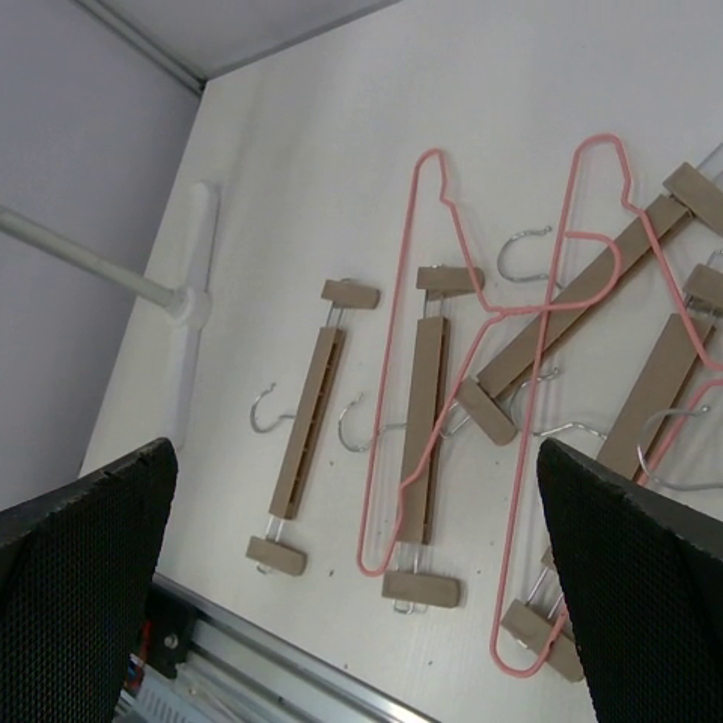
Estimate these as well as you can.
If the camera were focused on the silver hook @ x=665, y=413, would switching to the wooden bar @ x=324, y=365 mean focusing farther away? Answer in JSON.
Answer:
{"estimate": "yes"}
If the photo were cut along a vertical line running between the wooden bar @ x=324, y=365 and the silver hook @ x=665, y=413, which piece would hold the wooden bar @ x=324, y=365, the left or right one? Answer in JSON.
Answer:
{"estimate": "left"}
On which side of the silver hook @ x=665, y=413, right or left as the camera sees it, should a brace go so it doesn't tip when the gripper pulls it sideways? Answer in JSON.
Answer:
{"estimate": "left"}
